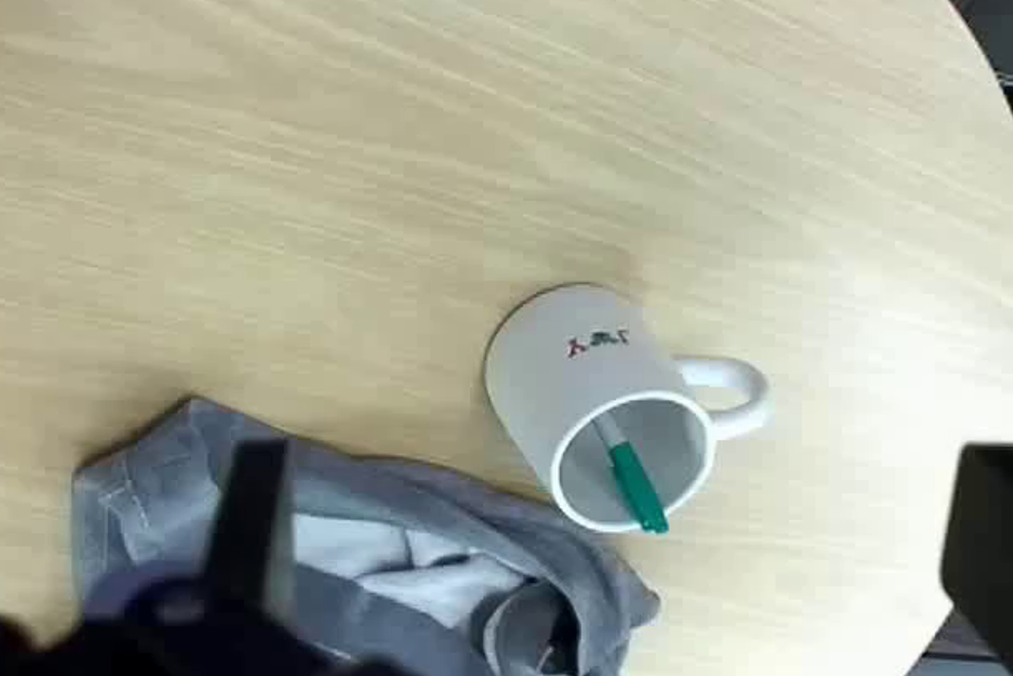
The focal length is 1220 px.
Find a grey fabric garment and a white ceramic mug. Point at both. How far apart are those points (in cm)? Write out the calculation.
Grey fabric garment: at (454, 582), depth ≈ 74.0 cm
White ceramic mug: at (580, 366), depth ≈ 60.9 cm
Difference across the image ≈ 14.4 cm
Depth difference = 74.0 - 60.9 = 13.1 cm
Straight-line distance = √(difference across the image² + depth difference²) = √(14.4² + 13.1²) = 19.5 cm
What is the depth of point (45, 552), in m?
0.689
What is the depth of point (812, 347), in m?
0.744
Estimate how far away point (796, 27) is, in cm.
63.0
